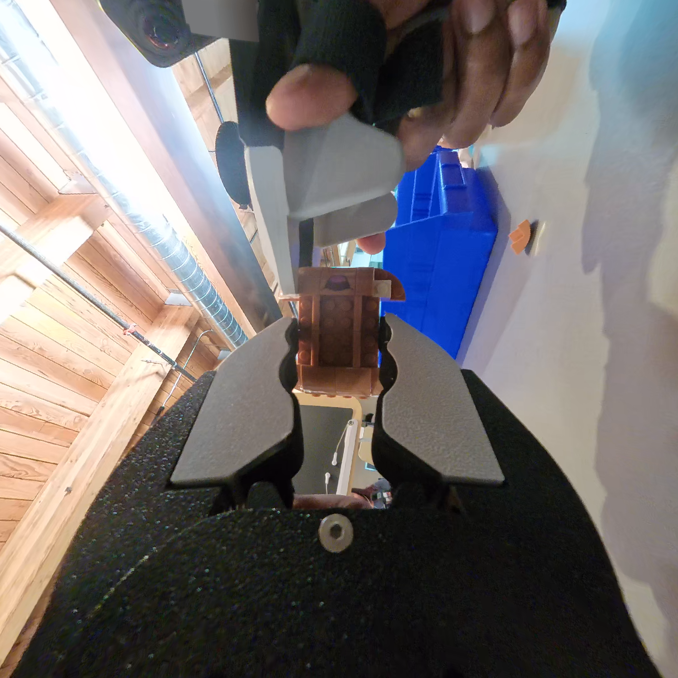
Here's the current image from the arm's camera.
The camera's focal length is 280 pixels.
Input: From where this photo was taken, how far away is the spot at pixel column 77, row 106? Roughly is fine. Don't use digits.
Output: one hundred forty-seven centimetres
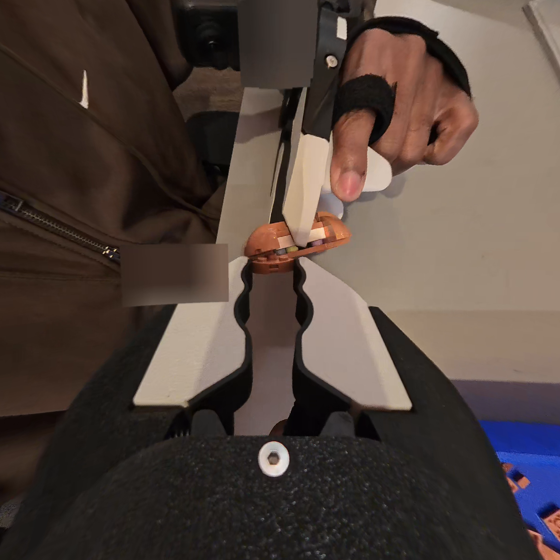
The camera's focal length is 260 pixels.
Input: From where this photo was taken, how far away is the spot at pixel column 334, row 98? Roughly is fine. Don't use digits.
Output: thirteen centimetres
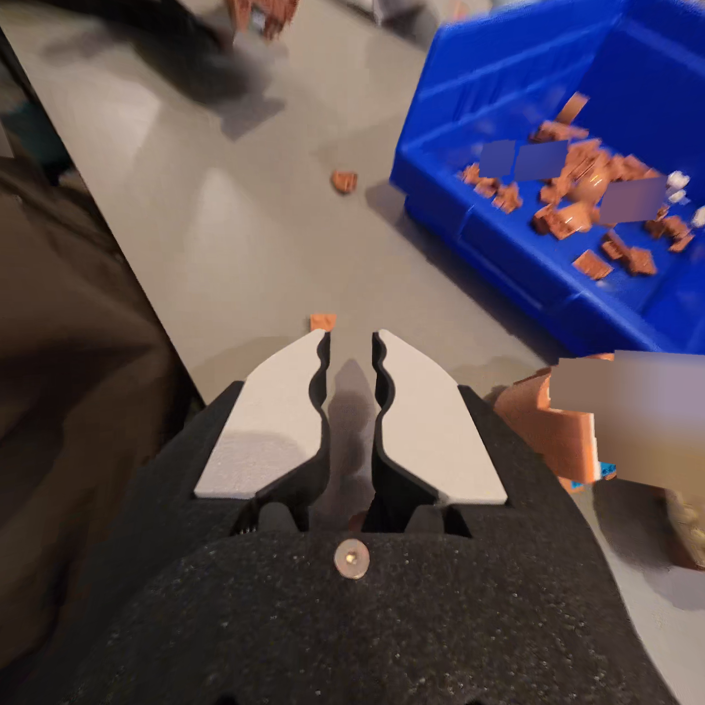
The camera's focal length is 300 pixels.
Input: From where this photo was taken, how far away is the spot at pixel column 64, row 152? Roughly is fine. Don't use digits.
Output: thirty-three centimetres
